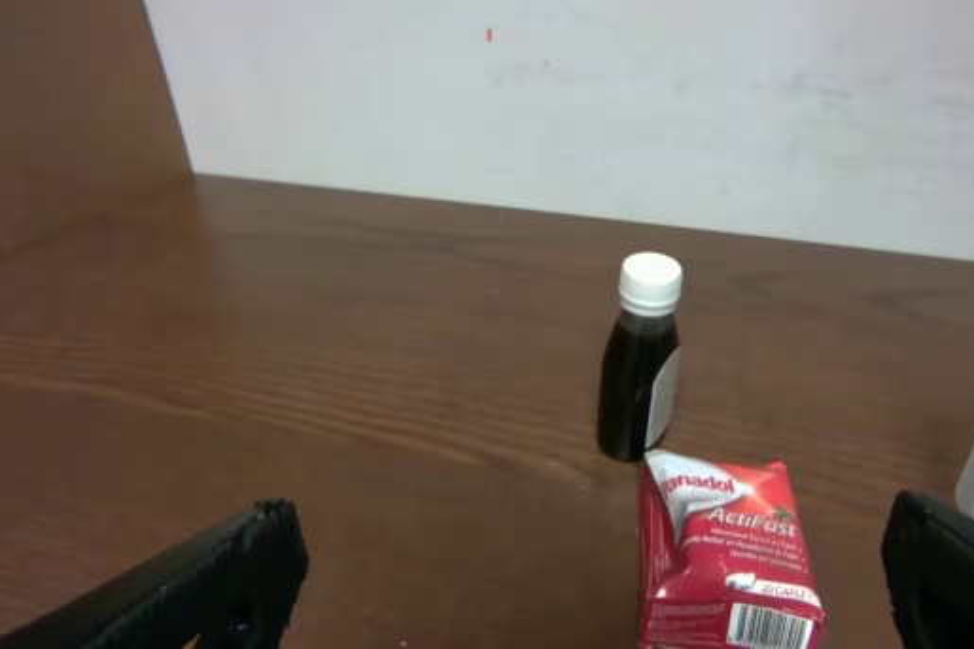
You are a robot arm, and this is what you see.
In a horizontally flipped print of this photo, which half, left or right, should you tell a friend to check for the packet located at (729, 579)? left
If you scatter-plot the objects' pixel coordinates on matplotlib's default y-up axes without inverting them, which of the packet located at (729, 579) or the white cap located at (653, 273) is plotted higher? the packet
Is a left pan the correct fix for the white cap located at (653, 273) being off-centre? no
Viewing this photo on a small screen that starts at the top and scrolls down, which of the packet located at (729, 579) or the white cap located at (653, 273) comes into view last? the packet
